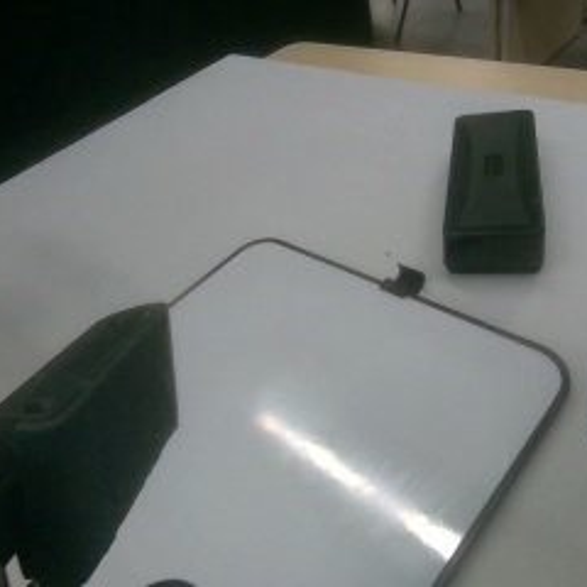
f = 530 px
Operator: If you push the block seen at (492, 187) toward the centre of the photo, on which side of it are you, right or left?
Robot: right
Operator: If this photo were rotated 360 degrees, which side would the block seen at (492, 187) be on, right or left?
Robot: right
